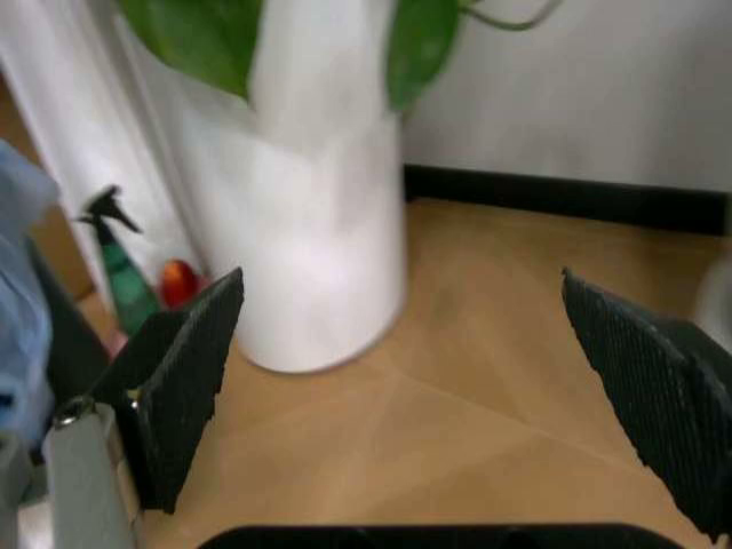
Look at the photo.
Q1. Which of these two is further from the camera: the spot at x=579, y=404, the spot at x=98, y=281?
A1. spot at x=98, y=281

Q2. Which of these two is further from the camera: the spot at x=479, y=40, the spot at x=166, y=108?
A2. spot at x=479, y=40

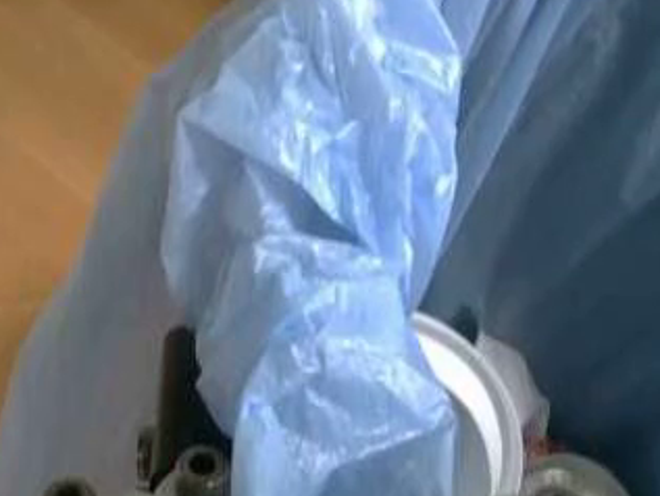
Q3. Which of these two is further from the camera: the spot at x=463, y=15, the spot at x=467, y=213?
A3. spot at x=467, y=213

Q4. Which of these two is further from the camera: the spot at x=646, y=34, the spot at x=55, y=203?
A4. spot at x=55, y=203

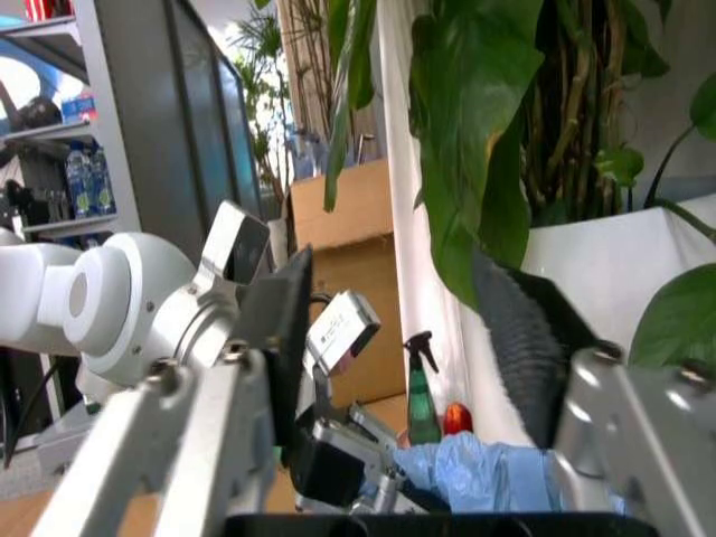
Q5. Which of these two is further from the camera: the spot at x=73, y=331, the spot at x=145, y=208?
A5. spot at x=145, y=208

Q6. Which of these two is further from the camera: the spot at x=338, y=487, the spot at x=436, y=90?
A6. spot at x=436, y=90

